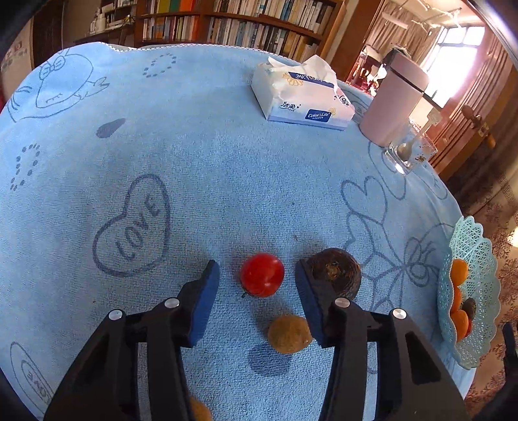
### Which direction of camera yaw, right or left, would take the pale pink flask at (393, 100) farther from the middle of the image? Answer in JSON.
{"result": "left"}

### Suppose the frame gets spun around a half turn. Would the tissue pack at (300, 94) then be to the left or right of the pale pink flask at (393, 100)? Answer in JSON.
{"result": "right"}

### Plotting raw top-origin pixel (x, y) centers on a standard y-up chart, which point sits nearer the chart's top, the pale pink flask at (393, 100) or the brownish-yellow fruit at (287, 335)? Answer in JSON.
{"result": "the brownish-yellow fruit"}

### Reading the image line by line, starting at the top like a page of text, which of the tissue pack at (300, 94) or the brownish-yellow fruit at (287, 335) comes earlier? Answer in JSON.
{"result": "the tissue pack"}

